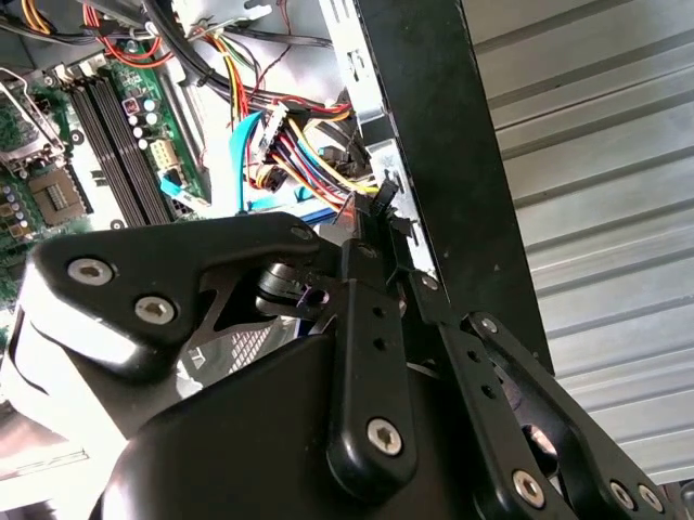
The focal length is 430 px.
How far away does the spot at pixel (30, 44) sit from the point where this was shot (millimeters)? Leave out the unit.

336

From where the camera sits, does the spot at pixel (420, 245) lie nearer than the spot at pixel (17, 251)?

yep

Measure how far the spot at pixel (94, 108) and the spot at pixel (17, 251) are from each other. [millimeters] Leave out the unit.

152

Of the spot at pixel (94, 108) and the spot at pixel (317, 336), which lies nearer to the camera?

spot at pixel (317, 336)

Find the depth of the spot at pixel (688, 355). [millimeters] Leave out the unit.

370

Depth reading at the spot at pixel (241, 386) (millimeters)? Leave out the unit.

68

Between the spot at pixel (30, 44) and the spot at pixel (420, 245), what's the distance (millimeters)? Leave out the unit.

358

